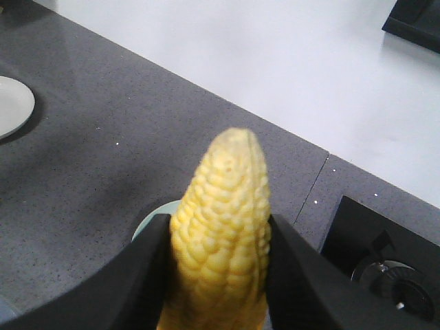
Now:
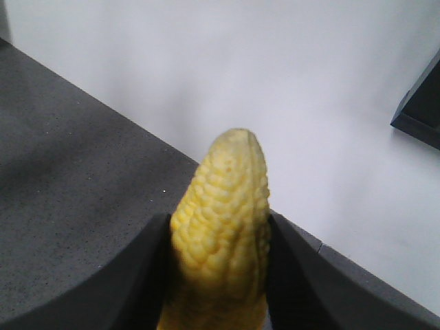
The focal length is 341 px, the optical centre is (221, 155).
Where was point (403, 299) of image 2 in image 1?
[394, 185]
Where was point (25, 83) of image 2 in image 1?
[74, 42]
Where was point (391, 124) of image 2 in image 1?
[382, 28]
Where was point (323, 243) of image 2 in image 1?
[330, 153]
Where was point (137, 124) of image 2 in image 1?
[172, 71]
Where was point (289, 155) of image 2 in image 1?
[303, 79]
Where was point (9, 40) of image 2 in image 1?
[53, 8]
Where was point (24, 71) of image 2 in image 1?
[70, 33]
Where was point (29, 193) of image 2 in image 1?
[99, 119]
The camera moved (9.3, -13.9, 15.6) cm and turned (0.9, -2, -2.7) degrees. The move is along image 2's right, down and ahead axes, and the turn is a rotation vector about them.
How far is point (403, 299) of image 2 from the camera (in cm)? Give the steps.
In image 1: (394, 185)
Lens distortion: small
With the camera's turn undone = (394, 185) rotated by (-0.9, 2, 2.7) degrees = (408, 200)
Shift in y = 200 - 299 = -99 px
Pixels from centre = 200 - 155 = 45 px
Depth = (focal length × move down - pixels from centre × move ahead) / shift = (341 × (-13.9) - 45 × 15.6) / (-99) = (-4739.9 - 702) / (-99) = -5441.9 / (-99) = 55.0 cm
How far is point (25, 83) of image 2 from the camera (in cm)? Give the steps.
In image 1: (74, 42)
Lens distortion: small
With the camera's turn undone = (74, 42) rotated by (-0.9, 2, 2.7) degrees = (94, 43)
Shift in x = 94 - 25 = 69 px
Pixels from centre = 94 - 221 = -127 px
Depth = (focal length × move right - pixels from centre × move ahead) / shift = (341 × 9.3 - (-127) × 15.6) / 69 = (3171.3 - (-1981.2)) / 69 = 5152.5 / 69 = 74.7 cm
